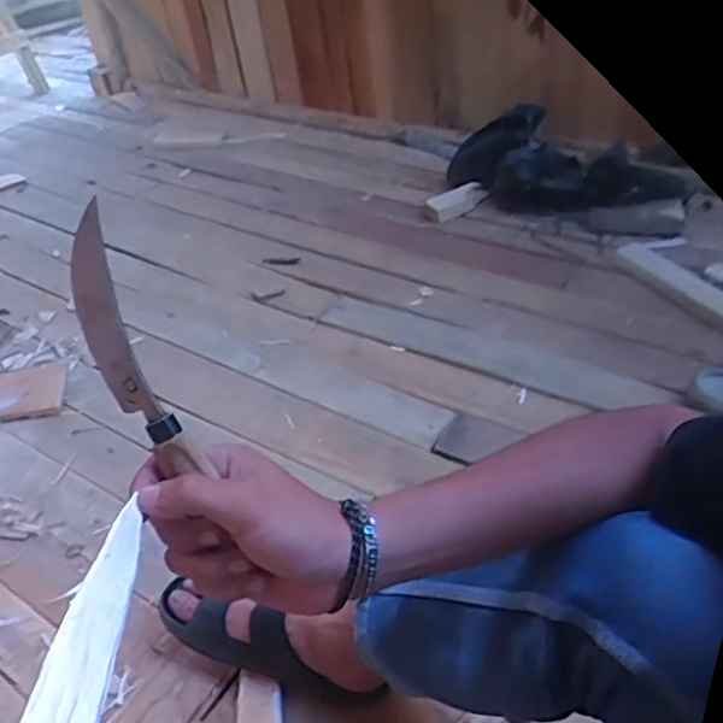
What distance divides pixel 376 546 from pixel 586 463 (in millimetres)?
150

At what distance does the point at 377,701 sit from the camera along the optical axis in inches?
29.53

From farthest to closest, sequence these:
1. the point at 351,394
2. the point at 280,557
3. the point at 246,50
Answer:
the point at 246,50
the point at 351,394
the point at 280,557

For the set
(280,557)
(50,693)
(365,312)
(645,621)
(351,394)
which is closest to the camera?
(50,693)

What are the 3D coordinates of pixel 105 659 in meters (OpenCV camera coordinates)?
(-0.106, 0.124, 0.297)

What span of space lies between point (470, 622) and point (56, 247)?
53.11 inches

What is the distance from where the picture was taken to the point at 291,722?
748 mm

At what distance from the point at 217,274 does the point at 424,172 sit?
0.625 meters

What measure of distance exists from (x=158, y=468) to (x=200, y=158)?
1.629 meters

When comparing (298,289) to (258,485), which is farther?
(298,289)

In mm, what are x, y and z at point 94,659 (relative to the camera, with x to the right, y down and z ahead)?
(-110, 123, 293)

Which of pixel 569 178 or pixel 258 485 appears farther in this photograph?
pixel 569 178

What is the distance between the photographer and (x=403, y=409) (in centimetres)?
110.6

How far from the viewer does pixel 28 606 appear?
35.28 inches

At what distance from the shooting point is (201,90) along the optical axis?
2.159 metres

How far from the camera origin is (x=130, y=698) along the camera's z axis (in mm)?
782

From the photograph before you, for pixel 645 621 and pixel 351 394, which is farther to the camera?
pixel 351 394

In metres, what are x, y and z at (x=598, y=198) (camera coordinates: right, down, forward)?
(0.510, -0.351, 1.537)

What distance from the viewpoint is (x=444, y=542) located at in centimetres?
39.8

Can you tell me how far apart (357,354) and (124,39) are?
156.5 centimetres

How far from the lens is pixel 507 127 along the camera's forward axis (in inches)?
61.75

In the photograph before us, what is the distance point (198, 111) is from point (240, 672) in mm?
1828

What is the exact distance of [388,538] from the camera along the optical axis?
0.380 m
